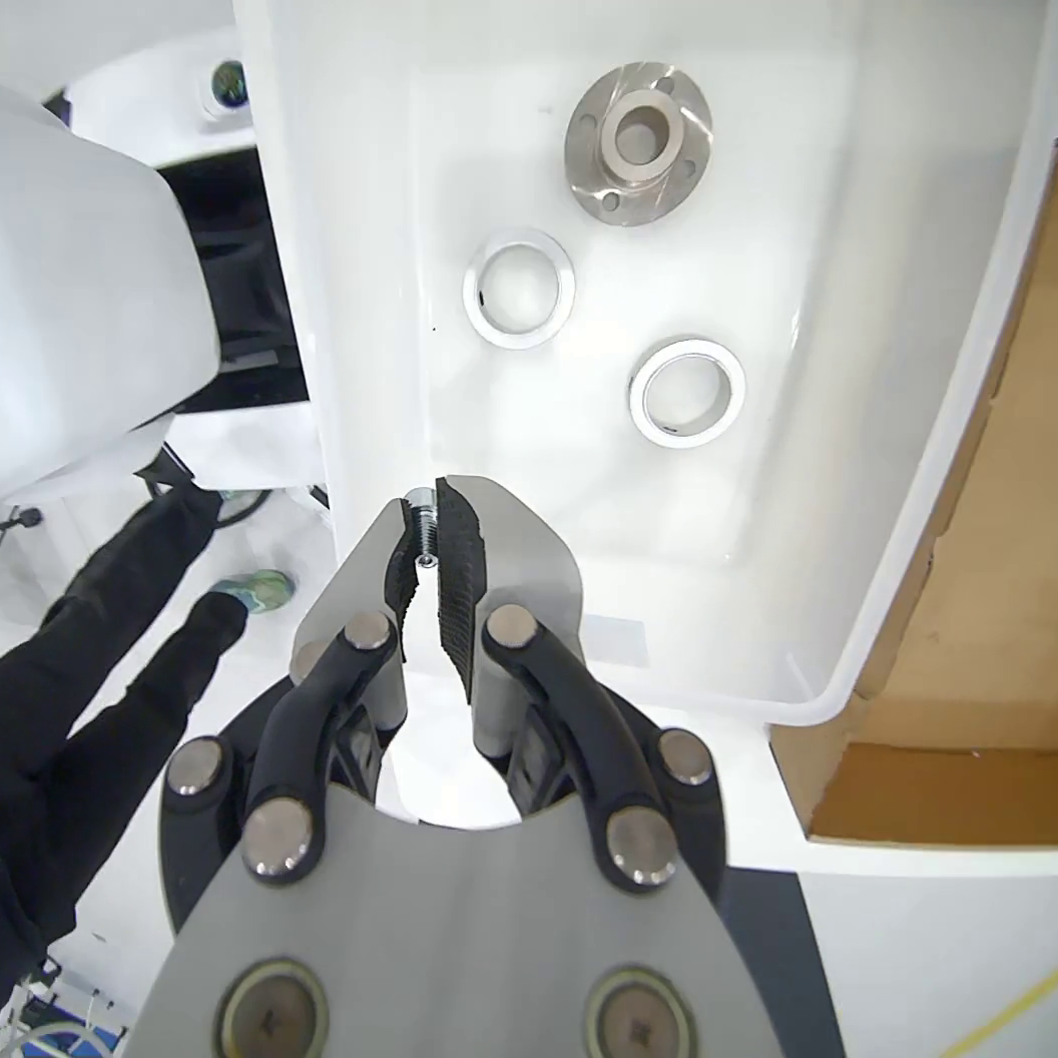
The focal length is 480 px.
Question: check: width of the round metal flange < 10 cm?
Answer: Yes.

